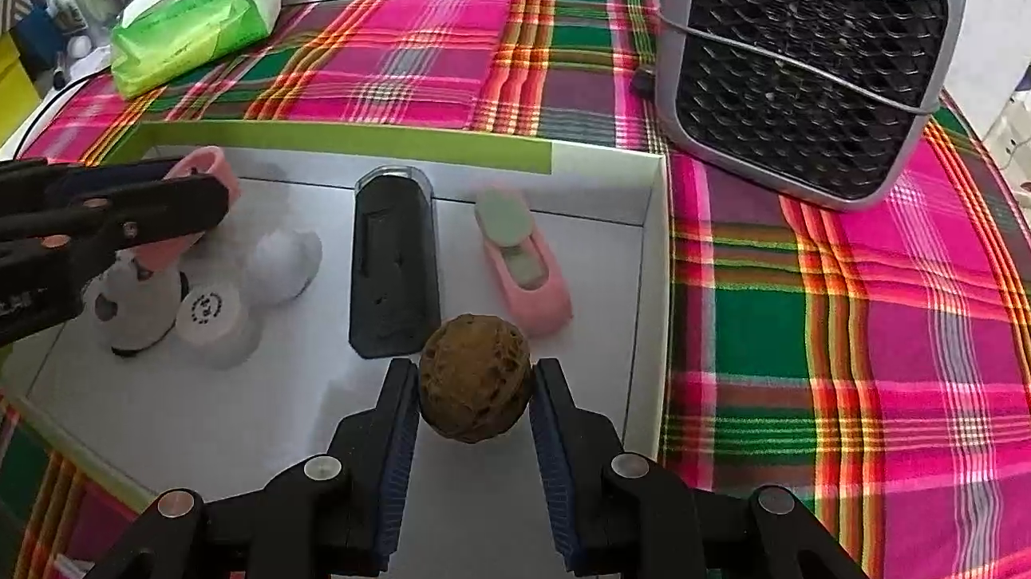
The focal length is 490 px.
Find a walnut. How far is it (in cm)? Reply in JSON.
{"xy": [474, 390], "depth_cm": 10.4}
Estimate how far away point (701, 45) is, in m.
0.15
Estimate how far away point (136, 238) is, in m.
0.12
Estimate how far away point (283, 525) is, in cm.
6.3
